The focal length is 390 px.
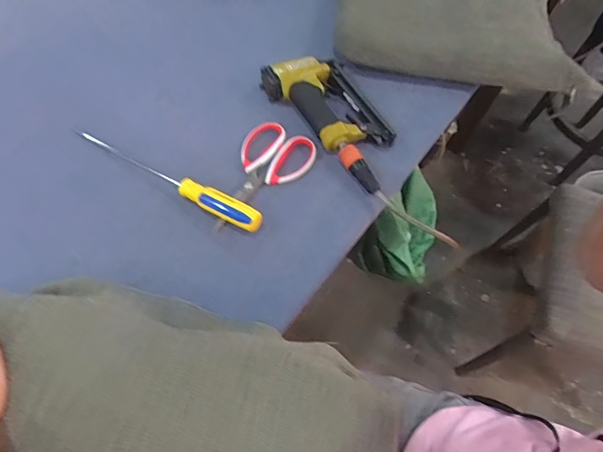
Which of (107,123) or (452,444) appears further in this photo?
(107,123)

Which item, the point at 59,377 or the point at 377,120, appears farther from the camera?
the point at 377,120

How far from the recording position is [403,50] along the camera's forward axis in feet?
2.042

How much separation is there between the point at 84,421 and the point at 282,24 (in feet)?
2.179

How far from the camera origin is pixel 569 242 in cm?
92.6

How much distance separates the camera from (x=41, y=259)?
0.475 metres

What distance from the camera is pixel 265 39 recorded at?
2.300 feet

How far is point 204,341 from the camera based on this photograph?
38.5 cm

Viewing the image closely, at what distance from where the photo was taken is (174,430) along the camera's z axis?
1.104ft

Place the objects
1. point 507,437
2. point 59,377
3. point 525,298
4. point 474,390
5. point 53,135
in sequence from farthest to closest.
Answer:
point 525,298, point 474,390, point 53,135, point 507,437, point 59,377

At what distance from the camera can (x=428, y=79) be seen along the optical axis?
677 mm

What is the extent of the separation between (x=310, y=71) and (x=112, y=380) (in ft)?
1.634

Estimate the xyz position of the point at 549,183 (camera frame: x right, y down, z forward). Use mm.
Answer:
(989, -168, 1576)

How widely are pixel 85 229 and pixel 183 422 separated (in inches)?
10.98

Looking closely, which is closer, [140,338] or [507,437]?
[140,338]

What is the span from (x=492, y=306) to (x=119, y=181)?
118.8 centimetres

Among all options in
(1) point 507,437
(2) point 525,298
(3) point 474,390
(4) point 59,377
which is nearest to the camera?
(4) point 59,377

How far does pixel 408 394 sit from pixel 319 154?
354mm

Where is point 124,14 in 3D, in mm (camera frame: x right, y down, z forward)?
(-339, -404, 754)

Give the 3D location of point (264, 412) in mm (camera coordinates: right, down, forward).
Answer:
(-33, 167, 352)

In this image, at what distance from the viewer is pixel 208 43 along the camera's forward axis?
693mm

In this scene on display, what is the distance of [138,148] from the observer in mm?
557

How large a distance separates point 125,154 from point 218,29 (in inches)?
12.86
